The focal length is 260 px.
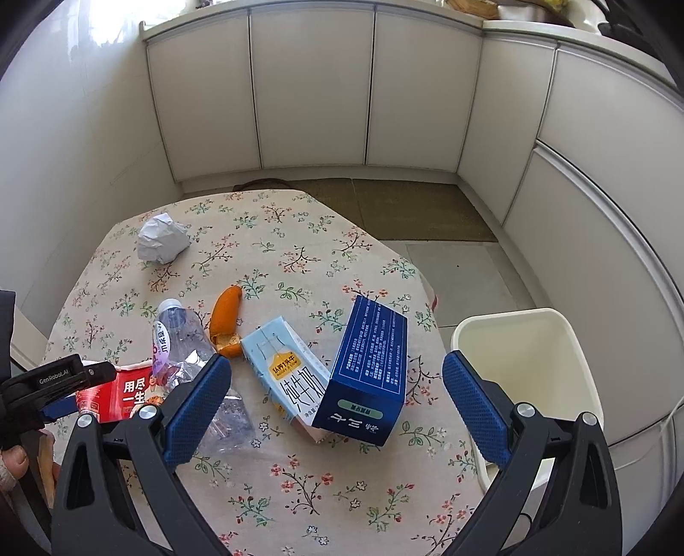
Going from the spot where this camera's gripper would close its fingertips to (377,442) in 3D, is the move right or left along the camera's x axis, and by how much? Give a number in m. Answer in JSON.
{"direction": "right", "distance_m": 0.027}

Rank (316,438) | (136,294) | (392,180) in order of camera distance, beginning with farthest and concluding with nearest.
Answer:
(392,180)
(136,294)
(316,438)

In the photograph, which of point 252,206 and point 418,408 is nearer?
point 418,408

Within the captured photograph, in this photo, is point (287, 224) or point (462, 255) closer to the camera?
point (287, 224)

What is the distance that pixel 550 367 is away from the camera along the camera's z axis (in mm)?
301

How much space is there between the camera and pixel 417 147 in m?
0.897

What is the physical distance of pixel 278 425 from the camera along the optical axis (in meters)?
0.213

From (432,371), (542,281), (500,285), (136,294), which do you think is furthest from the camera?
(500,285)

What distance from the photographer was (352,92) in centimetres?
72.5

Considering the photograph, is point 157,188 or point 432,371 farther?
point 157,188

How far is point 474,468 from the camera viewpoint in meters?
0.178

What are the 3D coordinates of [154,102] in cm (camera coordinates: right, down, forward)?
(-68.1, -66.9, 62.4)

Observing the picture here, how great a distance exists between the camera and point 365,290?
1.052 ft

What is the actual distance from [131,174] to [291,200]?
657 mm

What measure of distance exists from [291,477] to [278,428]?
4.9cm

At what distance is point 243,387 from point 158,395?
8.7cm

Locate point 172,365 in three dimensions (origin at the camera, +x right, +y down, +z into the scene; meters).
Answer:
(-0.150, 0.075, 0.199)

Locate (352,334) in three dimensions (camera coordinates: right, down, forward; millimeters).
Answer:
(13, 42, 209)

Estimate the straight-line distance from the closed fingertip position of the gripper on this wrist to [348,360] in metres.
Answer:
0.059

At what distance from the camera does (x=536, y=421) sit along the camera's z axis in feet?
0.176

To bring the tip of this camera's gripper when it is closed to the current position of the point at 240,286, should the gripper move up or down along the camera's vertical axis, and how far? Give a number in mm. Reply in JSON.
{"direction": "up", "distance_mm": 31}

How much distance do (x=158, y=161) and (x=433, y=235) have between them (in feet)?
3.437

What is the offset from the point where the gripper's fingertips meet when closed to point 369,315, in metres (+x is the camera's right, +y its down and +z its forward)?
(0.028, -0.007, 0.106)

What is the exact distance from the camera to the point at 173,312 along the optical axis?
0.765ft

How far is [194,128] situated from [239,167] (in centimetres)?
25.2

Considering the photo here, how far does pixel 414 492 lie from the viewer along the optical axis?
170 millimetres

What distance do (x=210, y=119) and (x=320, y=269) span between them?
0.820 m
